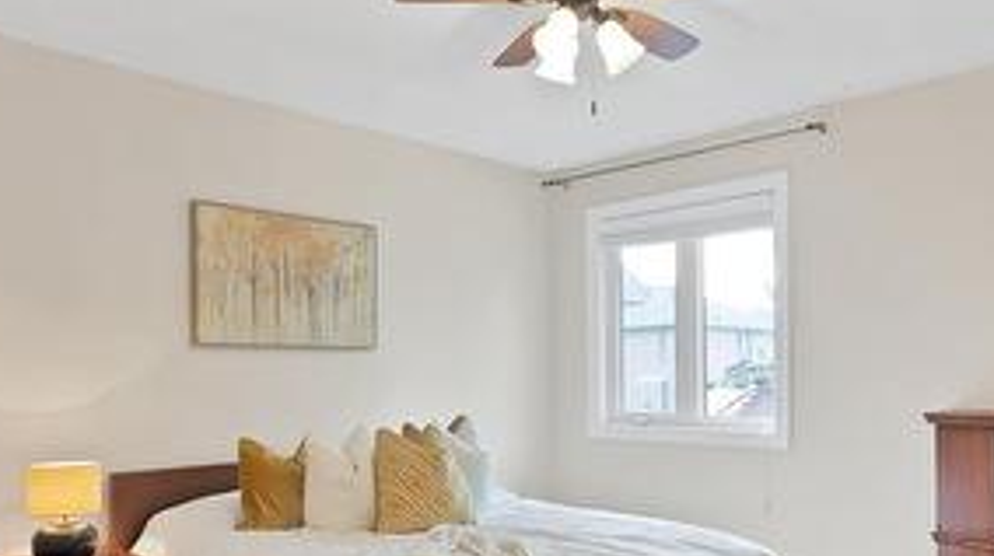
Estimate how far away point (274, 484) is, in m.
3.20
